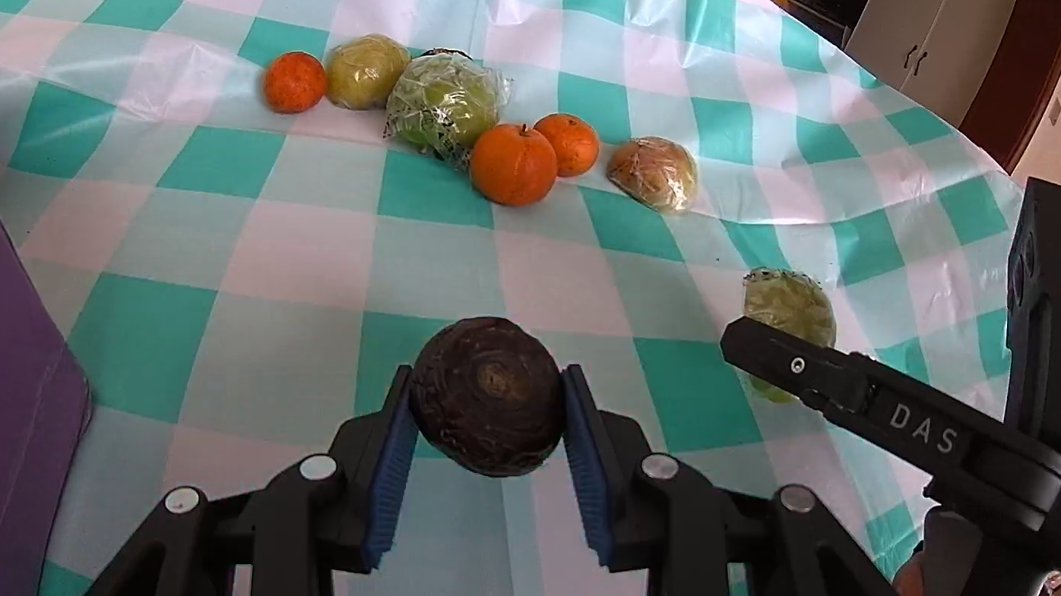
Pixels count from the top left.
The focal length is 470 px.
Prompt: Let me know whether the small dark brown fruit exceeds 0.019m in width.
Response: Yep

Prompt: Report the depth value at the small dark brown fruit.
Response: Around 0.102m

